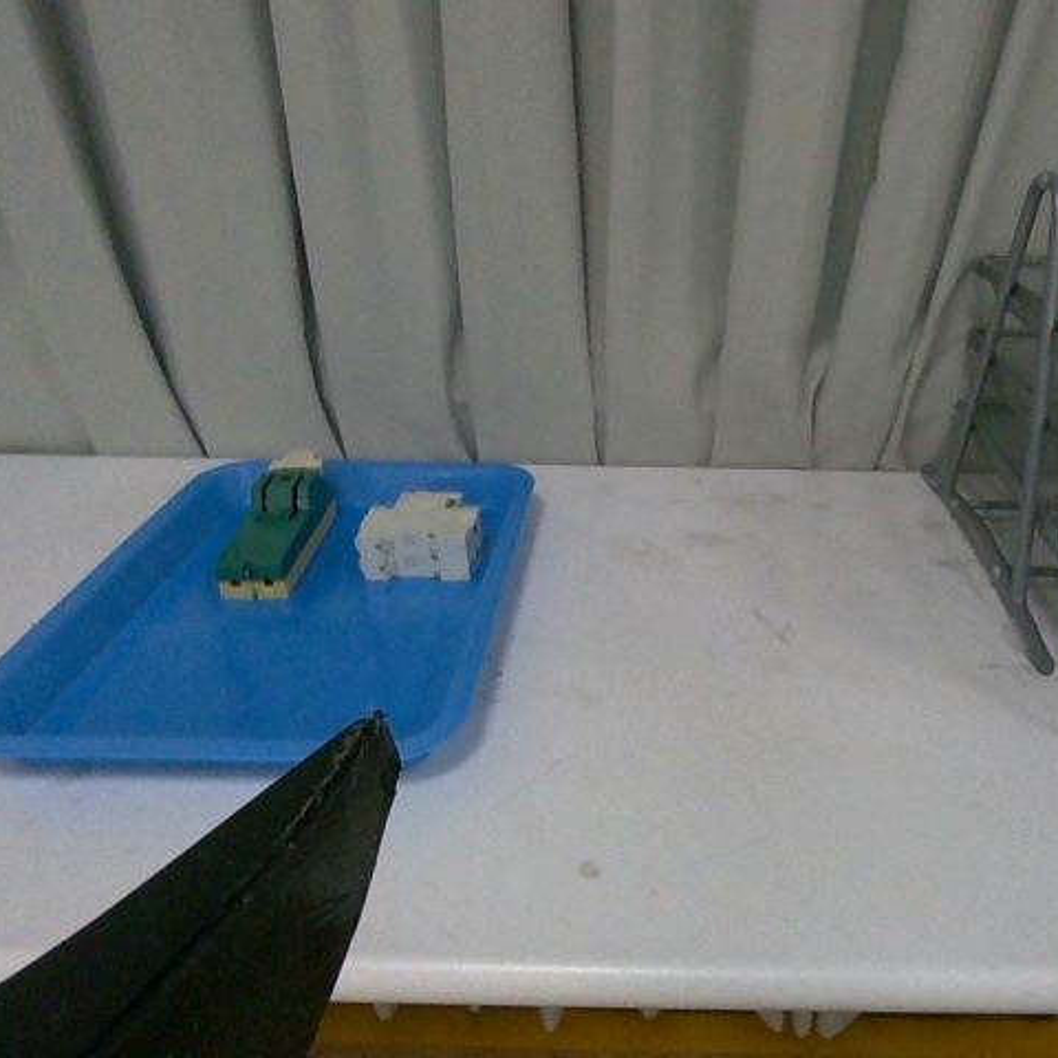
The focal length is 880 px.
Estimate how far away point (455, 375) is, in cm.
70.9
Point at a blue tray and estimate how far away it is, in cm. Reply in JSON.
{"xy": [155, 664], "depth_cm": 51.5}
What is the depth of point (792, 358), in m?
0.69
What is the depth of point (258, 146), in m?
0.60
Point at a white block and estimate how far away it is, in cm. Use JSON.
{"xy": [419, 541], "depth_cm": 57.9}
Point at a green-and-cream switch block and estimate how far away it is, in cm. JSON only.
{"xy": [276, 536], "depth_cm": 58.5}
